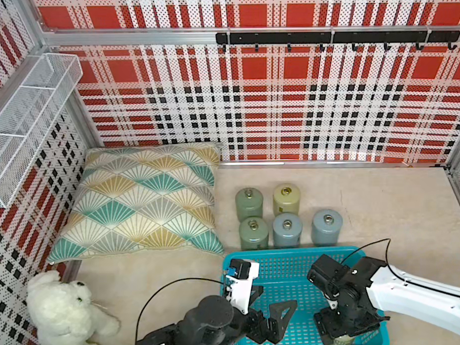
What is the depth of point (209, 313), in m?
0.557
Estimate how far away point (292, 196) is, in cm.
105.1
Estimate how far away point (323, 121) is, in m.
1.176
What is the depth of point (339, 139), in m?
1.234
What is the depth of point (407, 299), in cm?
54.8
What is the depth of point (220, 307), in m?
0.567
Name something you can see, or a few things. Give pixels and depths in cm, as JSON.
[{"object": "geometric fan pattern pillow", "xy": [154, 198], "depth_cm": 93.6}]
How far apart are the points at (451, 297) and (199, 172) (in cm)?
74.4
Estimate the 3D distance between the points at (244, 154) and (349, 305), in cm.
76.0
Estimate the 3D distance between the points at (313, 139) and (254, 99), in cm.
25.7
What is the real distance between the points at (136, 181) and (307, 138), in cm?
57.6
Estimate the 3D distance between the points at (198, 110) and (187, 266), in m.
0.475
